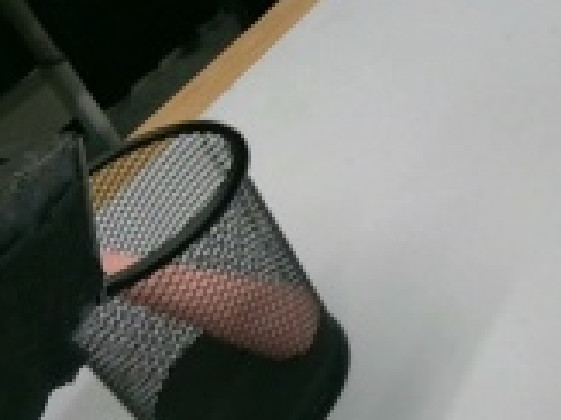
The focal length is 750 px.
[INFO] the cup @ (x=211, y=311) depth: 24 cm
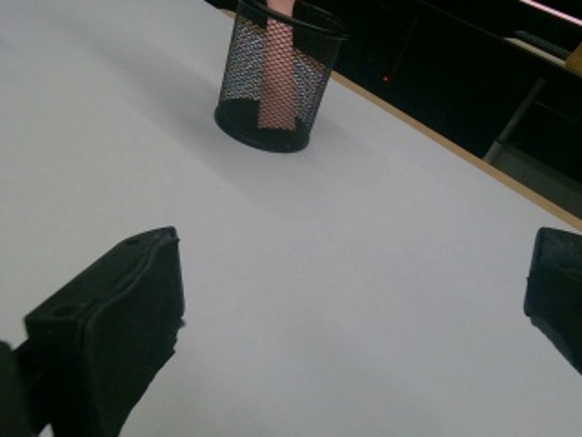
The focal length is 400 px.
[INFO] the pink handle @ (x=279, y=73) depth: 28 cm
